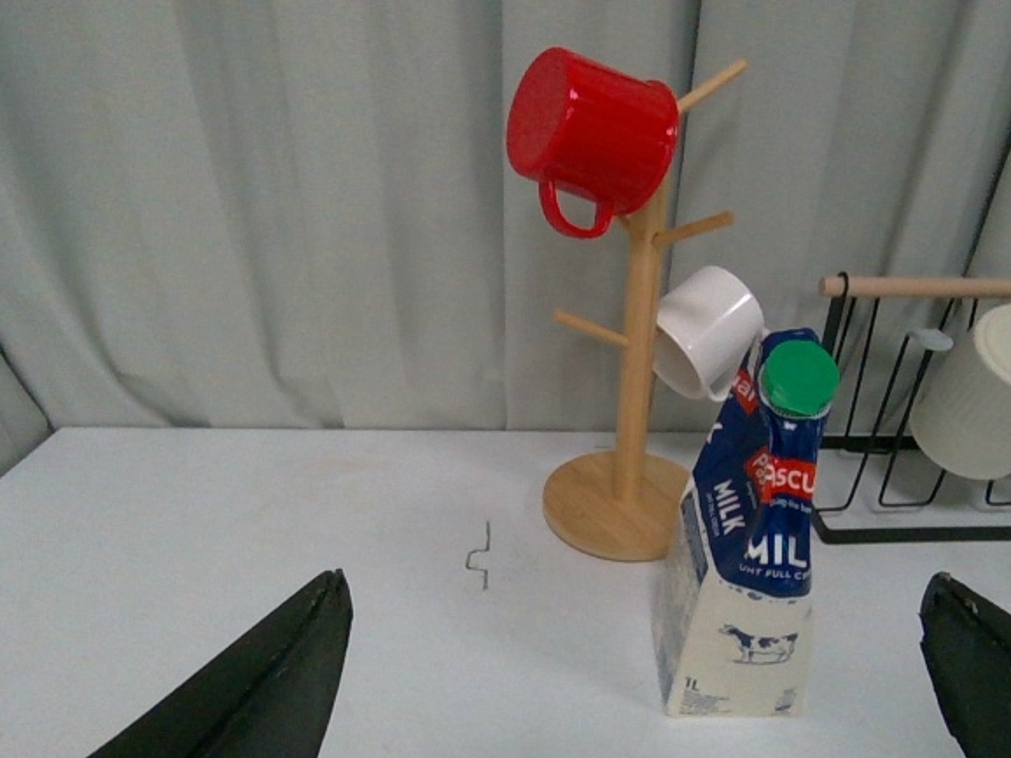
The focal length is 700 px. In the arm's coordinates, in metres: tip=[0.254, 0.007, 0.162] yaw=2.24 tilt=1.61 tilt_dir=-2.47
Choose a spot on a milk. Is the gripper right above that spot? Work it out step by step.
Milk: at (751, 552)
Where the gripper would land: below the picture
Error right in the picture ≈ 0.080 m
Error up in the picture ≈ 0.164 m
Picture right, in the arm's axes = (cos(yaw), sin(yaw)) = (cos(2.24), sin(2.24)) = (-0.620, 0.784)
Picture up, in the arm's axes = (-sin(yaw), cos(yaw)) = (-0.784, -0.620)
Move = error right · picture right + error up · picture up = 0.080 · (-0.620, 0.784) + 0.164 · (-0.784, -0.620) = (-0.178, -0.039) m
Goal = tip + move = (0.254, 0.007) + (-0.178, -0.039) = (0.076, -0.032) m
Distance to move = √((-0.178)² + (-0.039)²) = 0.182 m
Lined up (within 0.02 m)? 0.182 ≥ 0.02, so no
